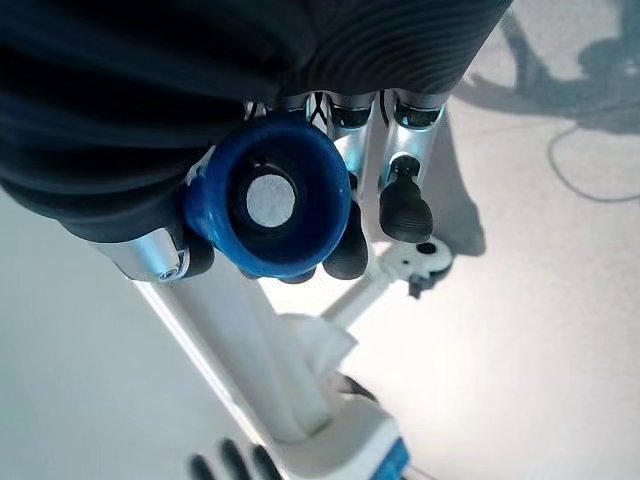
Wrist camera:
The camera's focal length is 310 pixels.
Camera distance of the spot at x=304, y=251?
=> 0.08 meters, roughly.
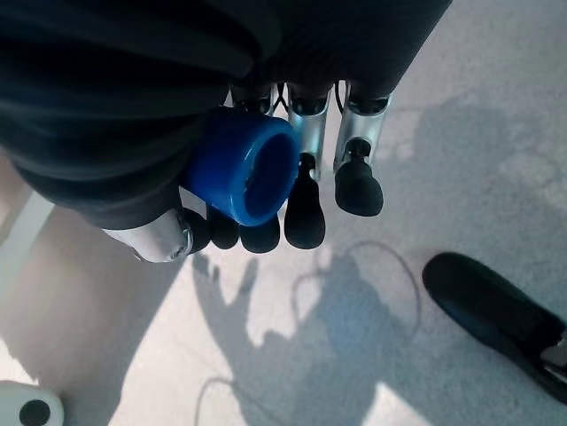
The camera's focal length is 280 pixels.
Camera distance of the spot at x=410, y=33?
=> 0.07 meters, roughly.
